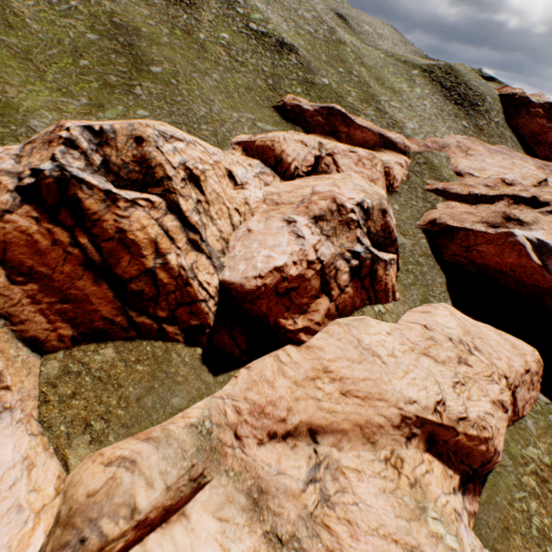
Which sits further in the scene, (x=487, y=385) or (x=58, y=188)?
(x=487, y=385)

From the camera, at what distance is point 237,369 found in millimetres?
16547

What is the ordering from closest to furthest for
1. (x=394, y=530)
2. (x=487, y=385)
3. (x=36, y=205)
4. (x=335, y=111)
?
(x=394, y=530) < (x=36, y=205) < (x=487, y=385) < (x=335, y=111)

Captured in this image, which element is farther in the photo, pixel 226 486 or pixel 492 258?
pixel 492 258

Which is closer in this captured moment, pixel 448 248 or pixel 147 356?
pixel 147 356

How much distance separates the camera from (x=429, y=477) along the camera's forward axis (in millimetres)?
14312

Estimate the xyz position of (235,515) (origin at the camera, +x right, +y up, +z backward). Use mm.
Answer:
(-1737, -10366, -11953)

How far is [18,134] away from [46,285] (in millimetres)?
14081

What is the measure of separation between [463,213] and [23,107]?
3950 cm

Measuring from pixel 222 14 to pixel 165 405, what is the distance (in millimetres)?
48939

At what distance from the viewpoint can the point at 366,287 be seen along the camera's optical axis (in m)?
19.8

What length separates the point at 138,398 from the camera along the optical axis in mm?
13938

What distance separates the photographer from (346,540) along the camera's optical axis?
11289mm

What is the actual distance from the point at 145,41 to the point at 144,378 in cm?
3537

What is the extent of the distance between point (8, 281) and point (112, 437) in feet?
28.6

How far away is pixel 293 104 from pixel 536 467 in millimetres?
39547

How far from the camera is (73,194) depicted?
13.2 metres

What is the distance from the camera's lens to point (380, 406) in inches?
616

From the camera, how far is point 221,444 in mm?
13805

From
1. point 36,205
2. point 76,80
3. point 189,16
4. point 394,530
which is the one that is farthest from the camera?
point 189,16

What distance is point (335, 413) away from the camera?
15.0 metres

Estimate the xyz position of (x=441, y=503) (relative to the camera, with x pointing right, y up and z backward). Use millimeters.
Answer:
(8070, -11104, -13484)

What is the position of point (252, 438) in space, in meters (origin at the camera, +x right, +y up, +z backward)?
(-1.23, -8.43, -14.30)
